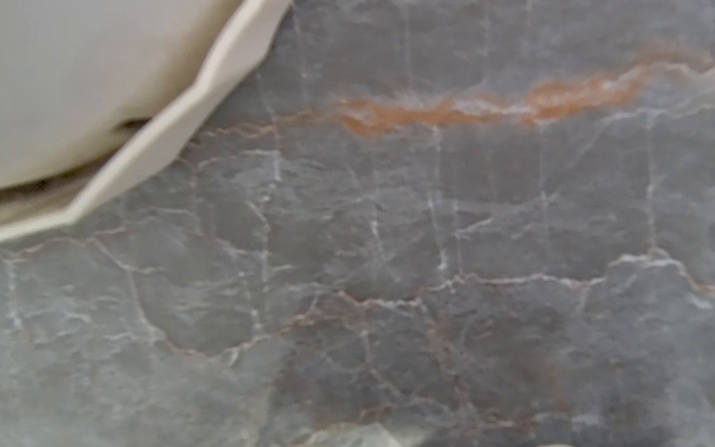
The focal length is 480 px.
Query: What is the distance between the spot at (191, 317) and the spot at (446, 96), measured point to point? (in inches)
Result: 2.4 in.
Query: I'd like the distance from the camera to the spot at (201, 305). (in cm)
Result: 9.9 cm.
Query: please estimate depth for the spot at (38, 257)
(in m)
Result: 0.104 m.
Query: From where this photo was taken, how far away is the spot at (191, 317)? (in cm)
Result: 10.0 cm.
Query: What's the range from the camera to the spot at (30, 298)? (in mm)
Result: 106 mm.
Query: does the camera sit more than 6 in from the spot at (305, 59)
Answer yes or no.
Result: No.
